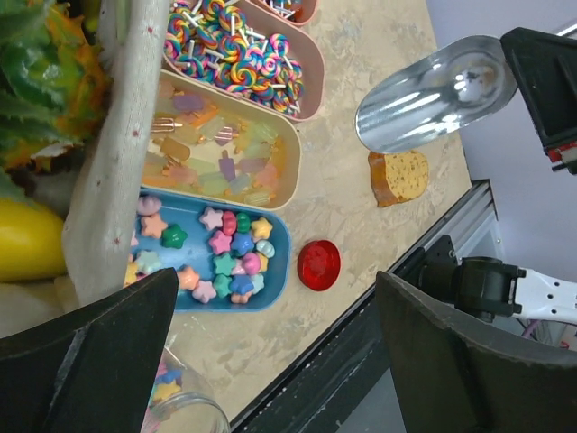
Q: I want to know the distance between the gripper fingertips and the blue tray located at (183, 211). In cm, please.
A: 21.9 cm
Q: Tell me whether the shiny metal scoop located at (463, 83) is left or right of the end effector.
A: right
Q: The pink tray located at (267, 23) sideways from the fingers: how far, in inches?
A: 0.7 in to the left
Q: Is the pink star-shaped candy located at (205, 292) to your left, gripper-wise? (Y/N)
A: Y
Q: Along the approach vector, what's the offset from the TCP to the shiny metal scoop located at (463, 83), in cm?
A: 15.8 cm
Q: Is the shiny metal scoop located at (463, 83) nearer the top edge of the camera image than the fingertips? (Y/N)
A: Y
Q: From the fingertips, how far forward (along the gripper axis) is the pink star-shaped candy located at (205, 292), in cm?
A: 9.5 cm
